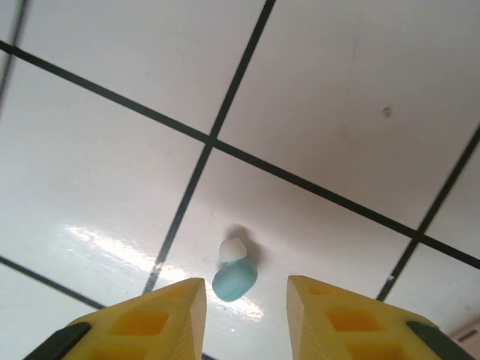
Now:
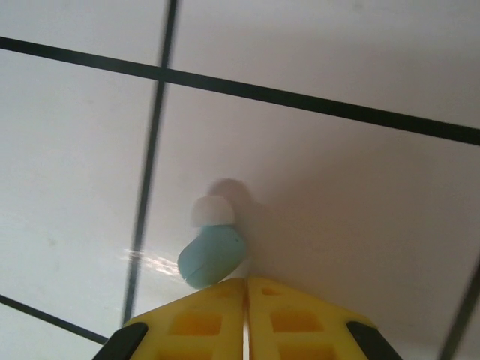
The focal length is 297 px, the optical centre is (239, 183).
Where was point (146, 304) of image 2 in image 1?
hidden
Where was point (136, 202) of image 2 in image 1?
[170, 220]
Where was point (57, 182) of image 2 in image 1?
[108, 195]
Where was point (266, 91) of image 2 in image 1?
[277, 168]
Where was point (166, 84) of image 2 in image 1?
[212, 147]
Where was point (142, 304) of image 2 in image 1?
hidden
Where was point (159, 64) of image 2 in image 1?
[209, 134]
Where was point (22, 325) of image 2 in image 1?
[48, 297]
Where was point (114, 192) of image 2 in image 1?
[154, 211]
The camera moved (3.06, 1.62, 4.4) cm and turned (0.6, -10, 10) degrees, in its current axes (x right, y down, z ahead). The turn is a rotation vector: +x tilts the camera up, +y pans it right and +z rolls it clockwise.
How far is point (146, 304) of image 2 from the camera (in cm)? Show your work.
Match in image 1: hidden, so can't triangulate
Depth by eye: about 10.6 cm
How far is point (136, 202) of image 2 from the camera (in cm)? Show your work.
Match in image 1: (170, 220)
Lens distortion: small
Without the rotation = (170, 220) rotated by (-0.6, 10, -10) degrees = (230, 229)
Shift in x = 230 - 136 = 94 px
Pixels from centre = 230 - 239 = -9 px
Depth = (focal length * move right - pixels from centre * move ahead) / shift = (297 * 3.06 - (-9) * 4.4) / 94 = (908.82 - (-39.6)) / 94 = 948.42 / 94 = 10.1 cm
